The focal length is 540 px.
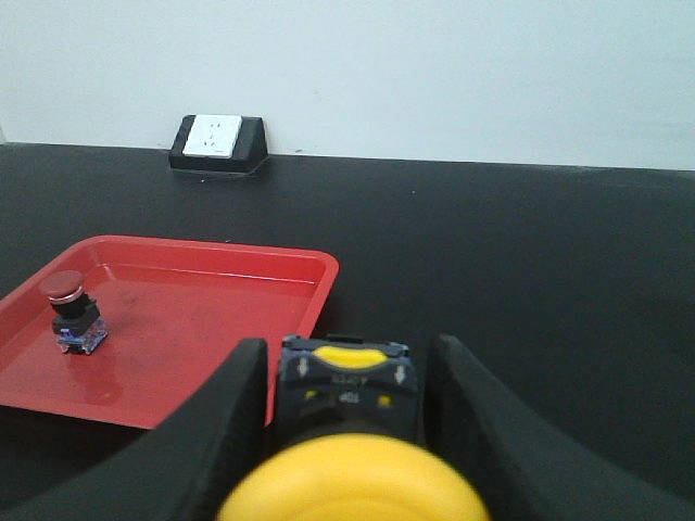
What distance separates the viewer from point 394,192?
80.7cm

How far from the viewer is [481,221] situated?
28.17 inches

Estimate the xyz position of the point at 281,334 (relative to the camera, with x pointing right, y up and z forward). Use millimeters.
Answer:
(-64, -91, 534)

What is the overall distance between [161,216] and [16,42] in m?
0.505

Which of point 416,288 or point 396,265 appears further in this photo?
point 396,265

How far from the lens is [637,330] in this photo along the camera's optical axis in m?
0.519

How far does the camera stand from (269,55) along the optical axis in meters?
0.882

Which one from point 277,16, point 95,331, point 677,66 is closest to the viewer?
point 95,331

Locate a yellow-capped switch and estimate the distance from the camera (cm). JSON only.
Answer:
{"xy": [345, 382], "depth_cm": 9.5}

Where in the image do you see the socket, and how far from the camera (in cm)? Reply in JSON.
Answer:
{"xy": [218, 140], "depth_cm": 91.4}

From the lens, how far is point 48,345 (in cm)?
53.9

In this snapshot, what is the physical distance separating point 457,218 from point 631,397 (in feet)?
1.095

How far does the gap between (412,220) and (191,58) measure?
19.27 inches

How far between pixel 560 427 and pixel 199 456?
41.7 cm

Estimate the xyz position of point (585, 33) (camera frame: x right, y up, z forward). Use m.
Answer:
(0.336, 0.297, 0.760)

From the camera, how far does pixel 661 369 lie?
1.553 ft

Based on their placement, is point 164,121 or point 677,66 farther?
point 164,121

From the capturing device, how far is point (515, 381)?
470 millimetres

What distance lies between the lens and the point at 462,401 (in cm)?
9.5
